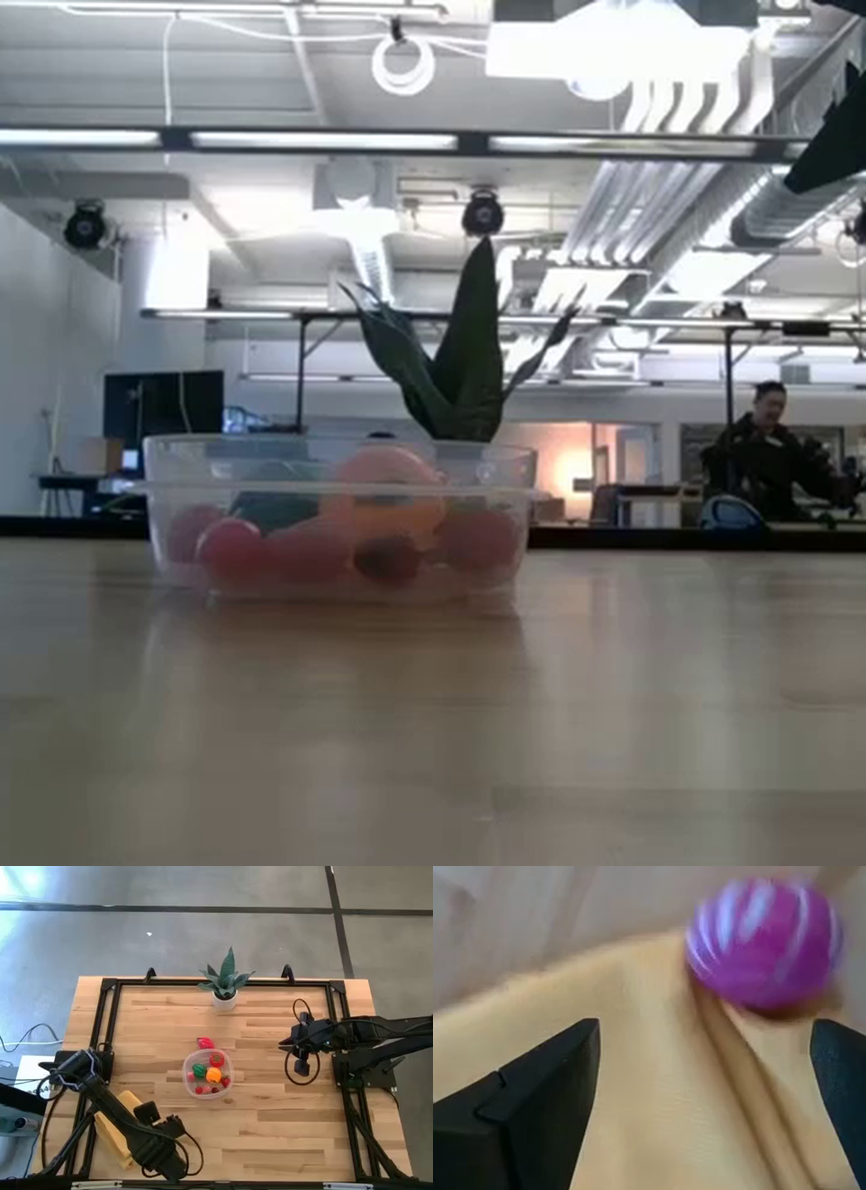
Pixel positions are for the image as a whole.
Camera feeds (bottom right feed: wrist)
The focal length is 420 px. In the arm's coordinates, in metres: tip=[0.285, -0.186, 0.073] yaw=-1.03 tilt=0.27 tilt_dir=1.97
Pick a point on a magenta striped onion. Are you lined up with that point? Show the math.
Magenta striped onion: pixel (763, 944)
Where the gripper would land: (738, 983)
Offset right in the image ≈ 0.008 m
Offset up in the image ≈ 0.016 m
Image right, in the arm's axes = (cos(yaw), sin(yaw)) = (cos(-1.03), sin(-1.03)) = (0.515, -0.857)
Image up, in the arm's axes = (-sin(yaw), cos(yaw)) = (0.857, 0.515)
Move = offset right * image right + offset up * image up = 0.008 * (0.515, -0.857) + 0.016 * (0.857, 0.515) = (0.018, 0.001) m
Target = tip + move = (0.285, -0.186) + (0.018, 0.001) = (0.303, -0.185) m
Length of the move = sqrt(0.018^2 + 0.001^2) = 0.018 m
Lined up (within 0.02 m)? 0.018 < 0.02, so yes
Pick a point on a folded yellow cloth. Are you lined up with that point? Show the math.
Folded yellow cloth: pixel (646, 1080)
Where the gripper would land: (738, 983)
Offset right in the image ≈ -0.040 m
Offset up in the image ≈ -0.054 m
Image right, in the arm's axes = (cos(yaw), sin(yaw)) = (cos(-1.03), sin(-1.03)) = (0.515, -0.857)
Image up, in the arm's axes = (-sin(yaw), cos(yaw)) = (0.857, 0.515)
Move = offset right * image right + offset up * image up = -0.040 * (0.515, -0.857) + (-0.054) * (0.857, 0.515) = (-0.067, 0.006) m
Target = tip + move = (0.285, -0.186) + (-0.067, 0.006) = (0.218, -0.180) m
Length of the move = sqrt((-0.067)^2 + 0.006^2) = 0.067 m
Lined up (within 0.02 m)? 0.067 >= 0.02, so no
